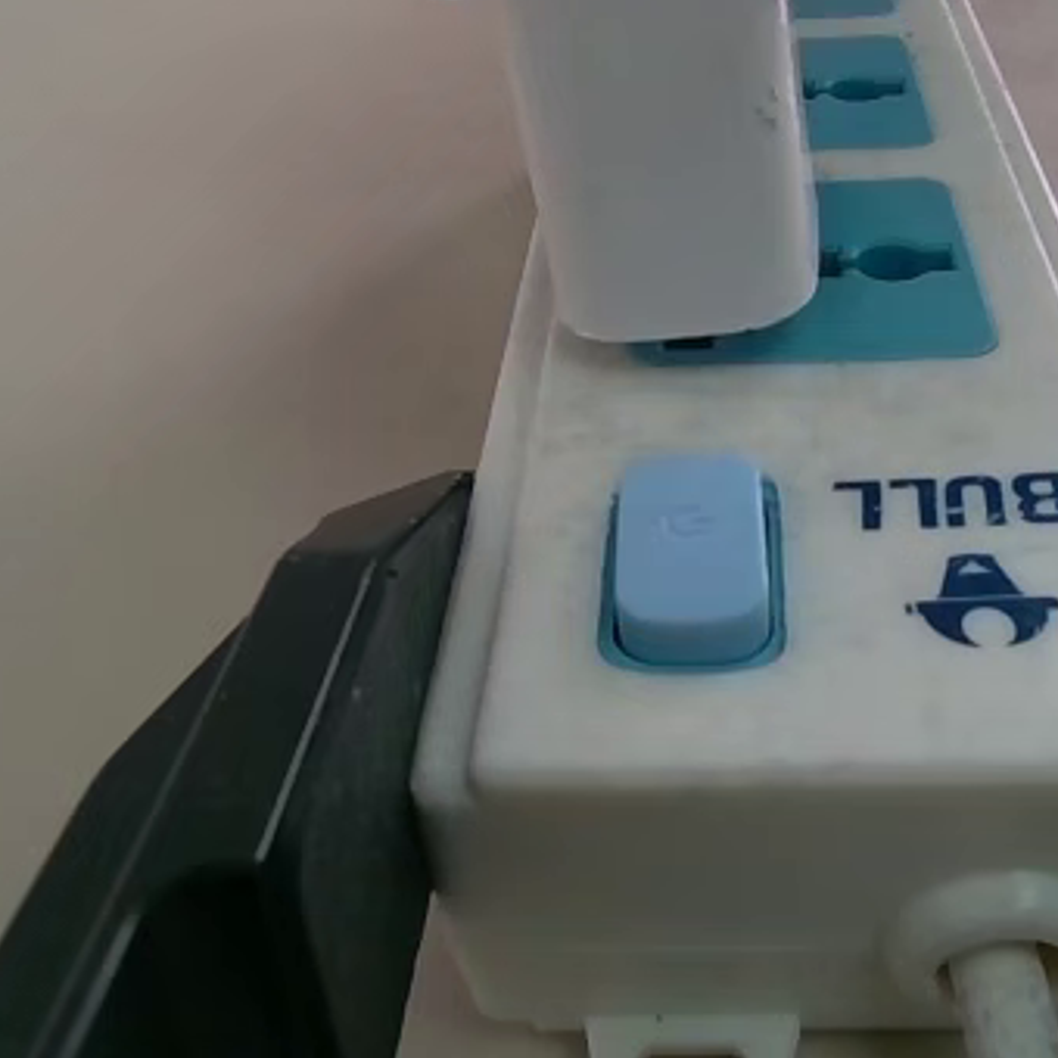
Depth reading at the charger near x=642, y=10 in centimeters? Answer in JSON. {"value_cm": 8.8}
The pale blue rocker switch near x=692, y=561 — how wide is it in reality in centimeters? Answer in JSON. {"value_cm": 1.2}
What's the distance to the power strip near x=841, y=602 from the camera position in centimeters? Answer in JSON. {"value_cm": 8.6}
